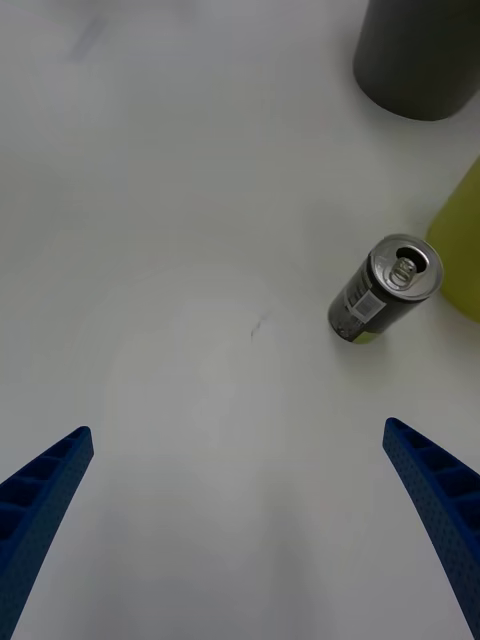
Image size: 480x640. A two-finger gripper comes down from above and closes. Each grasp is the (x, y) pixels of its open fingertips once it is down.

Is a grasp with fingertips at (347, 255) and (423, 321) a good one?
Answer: Yes

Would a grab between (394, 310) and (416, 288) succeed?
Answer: No

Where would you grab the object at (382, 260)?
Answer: [[354, 249], [423, 319]]

